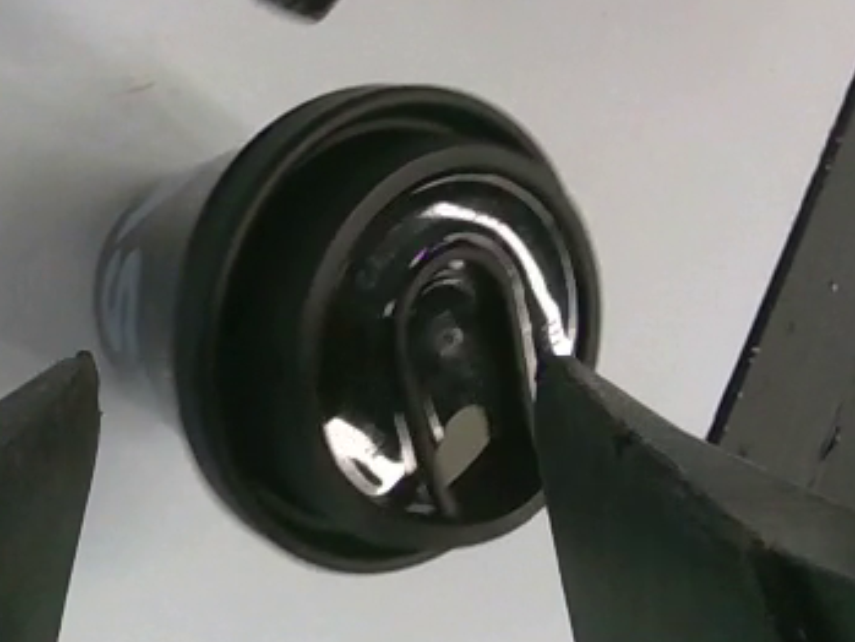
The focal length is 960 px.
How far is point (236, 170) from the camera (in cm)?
15.9
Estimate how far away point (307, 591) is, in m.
0.281
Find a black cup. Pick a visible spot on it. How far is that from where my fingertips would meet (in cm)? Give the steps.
Where the fingertips would meet: pixel (312, 381), depth ~ 14.9 cm
Black cup: pixel (341, 297), depth ~ 15.6 cm
Ahead = object depth - fingertip depth = 15.6 - 14.9 = 0.7 cm
Right of the fingertips ~ 0.5 cm
Down from the fingertips ~ -1.3 cm
Total distance = sqrt(ahead**2 + right**2 + down**2) = sqrt(0.7**2 + 0.5**2 + (-1.3)**2) = 1.6 cm
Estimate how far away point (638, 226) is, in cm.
34.5
